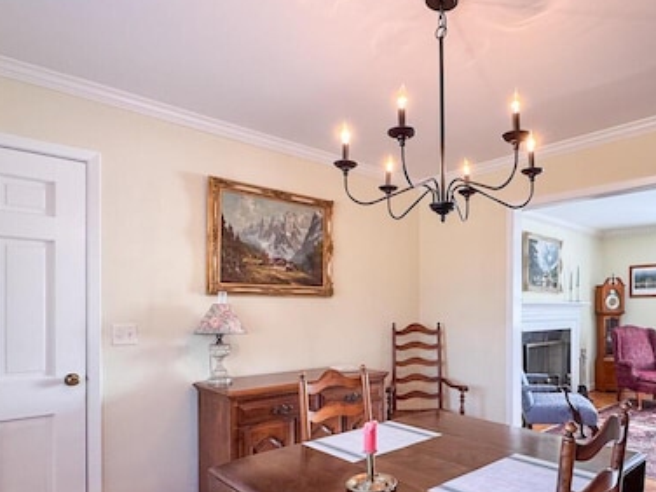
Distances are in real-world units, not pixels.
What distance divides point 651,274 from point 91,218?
690 cm

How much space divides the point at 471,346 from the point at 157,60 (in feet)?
9.32

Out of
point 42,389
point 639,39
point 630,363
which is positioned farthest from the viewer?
point 630,363

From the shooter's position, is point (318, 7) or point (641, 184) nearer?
point (318, 7)

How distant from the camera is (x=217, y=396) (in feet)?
8.88

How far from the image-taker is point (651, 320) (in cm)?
611

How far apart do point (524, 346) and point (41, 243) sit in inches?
188

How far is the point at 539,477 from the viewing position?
4.33 feet

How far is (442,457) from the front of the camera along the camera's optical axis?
5.15 ft

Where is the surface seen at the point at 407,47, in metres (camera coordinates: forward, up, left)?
(2.18, 0.86, -0.38)

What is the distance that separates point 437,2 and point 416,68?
54cm

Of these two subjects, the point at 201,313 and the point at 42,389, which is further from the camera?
the point at 201,313

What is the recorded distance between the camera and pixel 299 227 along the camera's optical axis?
11.4 feet

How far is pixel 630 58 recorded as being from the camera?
2091 millimetres

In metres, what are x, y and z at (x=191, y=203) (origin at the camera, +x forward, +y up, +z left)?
(3.11, 0.23, 0.80)

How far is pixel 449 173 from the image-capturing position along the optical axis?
4004 millimetres

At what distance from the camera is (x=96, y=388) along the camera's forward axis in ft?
8.76

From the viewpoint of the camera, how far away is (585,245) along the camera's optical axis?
6.45 metres

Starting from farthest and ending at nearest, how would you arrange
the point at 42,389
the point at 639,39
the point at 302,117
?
1. the point at 302,117
2. the point at 42,389
3. the point at 639,39

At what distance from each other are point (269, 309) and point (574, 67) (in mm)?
2320

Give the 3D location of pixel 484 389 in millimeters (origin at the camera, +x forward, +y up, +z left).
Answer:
(3527, -1181, -1282)

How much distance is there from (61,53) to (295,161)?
1.44 metres

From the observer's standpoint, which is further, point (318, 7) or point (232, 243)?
point (232, 243)
